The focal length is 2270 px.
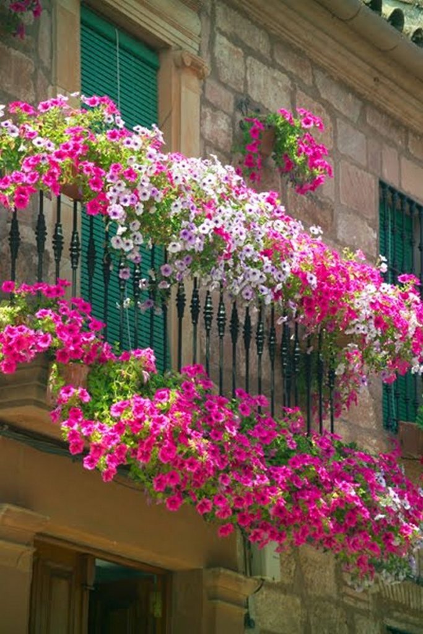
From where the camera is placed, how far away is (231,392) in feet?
40.5

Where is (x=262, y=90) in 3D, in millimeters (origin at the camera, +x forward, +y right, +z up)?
(13932, 312, 1393)

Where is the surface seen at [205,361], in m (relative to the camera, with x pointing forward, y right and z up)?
(12.66, -0.03, -0.25)

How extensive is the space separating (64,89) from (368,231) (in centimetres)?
341

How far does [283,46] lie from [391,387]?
228 centimetres

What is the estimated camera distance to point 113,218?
35.4 ft

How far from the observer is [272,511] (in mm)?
10910

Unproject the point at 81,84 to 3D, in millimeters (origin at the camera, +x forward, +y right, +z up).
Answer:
(12300, -705, 1260)

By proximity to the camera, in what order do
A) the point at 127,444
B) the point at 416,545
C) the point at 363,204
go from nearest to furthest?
the point at 127,444 → the point at 416,545 → the point at 363,204

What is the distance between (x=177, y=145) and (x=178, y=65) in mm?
518

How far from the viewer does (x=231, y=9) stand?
45.1 feet

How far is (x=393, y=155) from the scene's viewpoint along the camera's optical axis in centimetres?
1542

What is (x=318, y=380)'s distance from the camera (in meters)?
12.9

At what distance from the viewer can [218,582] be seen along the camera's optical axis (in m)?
12.2

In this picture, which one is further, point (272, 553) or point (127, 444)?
point (272, 553)

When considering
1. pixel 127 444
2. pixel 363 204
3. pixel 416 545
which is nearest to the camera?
pixel 127 444

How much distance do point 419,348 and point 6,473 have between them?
2.88 metres

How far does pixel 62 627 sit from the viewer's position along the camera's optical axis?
37.8 ft

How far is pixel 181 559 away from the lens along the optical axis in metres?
12.0

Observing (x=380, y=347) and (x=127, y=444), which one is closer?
(x=127, y=444)

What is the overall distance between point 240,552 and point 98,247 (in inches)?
74.6

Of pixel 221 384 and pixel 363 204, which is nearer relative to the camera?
pixel 221 384

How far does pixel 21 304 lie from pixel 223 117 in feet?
11.2
